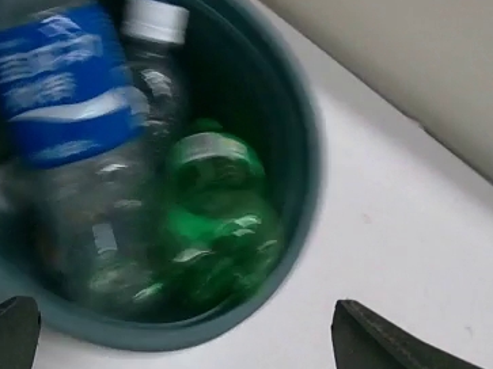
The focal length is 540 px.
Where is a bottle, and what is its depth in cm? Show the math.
Pixel: (152, 29)
Opposite edges: (155, 0), (155, 163)
Size in the image = 163 - 0 = 163 px
True size ≈ 9.8 cm
Depth = focal length × true size / size in the image = 540 × 9.8 / 163 = 32.5 cm
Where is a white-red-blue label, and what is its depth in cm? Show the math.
Pixel: (63, 76)
Opposite edges: (42, 19), (88, 157)
Size in the image = √((88 - 42)² + (157 - 19)²) = 145 px
True size ≈ 6.8 cm
Depth = focal length × true size / size in the image = 540 × 6.8 / 145 = 25.3 cm
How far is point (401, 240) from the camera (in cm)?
67.1
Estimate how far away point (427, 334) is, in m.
0.66
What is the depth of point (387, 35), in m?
0.62
